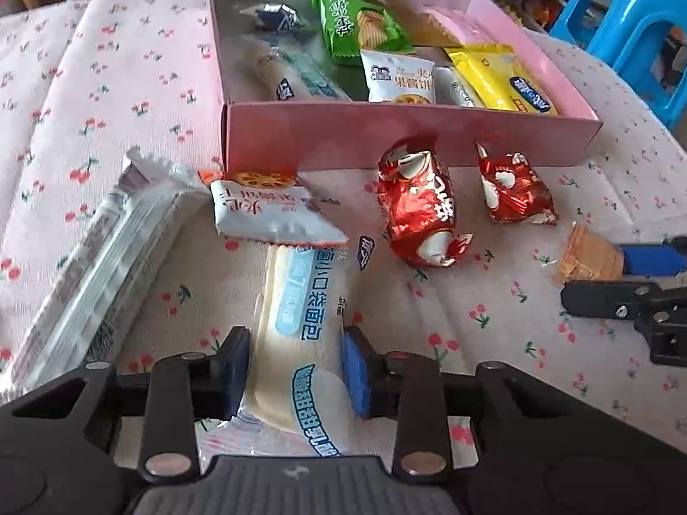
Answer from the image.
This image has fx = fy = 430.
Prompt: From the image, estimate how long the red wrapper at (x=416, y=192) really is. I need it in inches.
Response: About 2.4 in

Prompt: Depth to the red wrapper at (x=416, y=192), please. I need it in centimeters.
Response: About 19.4 cm

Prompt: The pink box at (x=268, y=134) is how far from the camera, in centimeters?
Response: About 19.7 cm

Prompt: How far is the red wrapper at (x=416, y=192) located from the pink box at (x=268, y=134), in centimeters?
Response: About 7.3 cm

